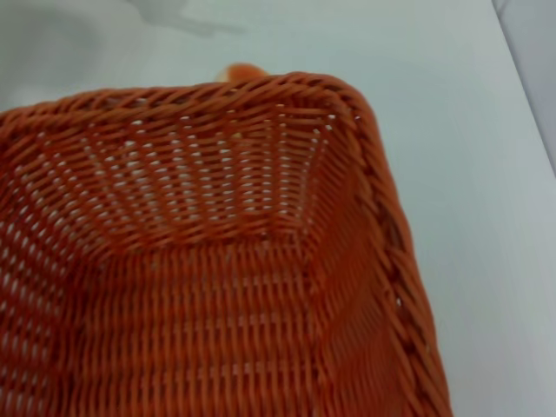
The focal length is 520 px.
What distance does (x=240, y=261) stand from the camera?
390 mm

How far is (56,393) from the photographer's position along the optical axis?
332mm

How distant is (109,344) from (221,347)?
0.074 metres

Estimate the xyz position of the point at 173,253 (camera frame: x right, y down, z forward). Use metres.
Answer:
(-0.083, 0.032, 0.393)

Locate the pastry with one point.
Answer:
[238,73]

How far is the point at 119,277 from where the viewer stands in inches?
15.05

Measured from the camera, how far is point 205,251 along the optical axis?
0.394 m

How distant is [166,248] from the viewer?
1.293 feet

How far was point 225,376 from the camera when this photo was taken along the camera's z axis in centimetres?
33.7

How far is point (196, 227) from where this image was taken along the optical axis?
0.387 m

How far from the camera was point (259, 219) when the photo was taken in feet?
1.286

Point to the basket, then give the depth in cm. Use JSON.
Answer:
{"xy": [218, 287], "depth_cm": 37.7}

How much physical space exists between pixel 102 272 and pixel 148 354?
7.5cm

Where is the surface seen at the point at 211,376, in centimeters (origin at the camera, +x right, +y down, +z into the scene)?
(-4.6, 10.6, 33.7)

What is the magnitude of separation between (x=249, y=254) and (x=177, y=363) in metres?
0.094

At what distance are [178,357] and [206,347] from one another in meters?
0.019
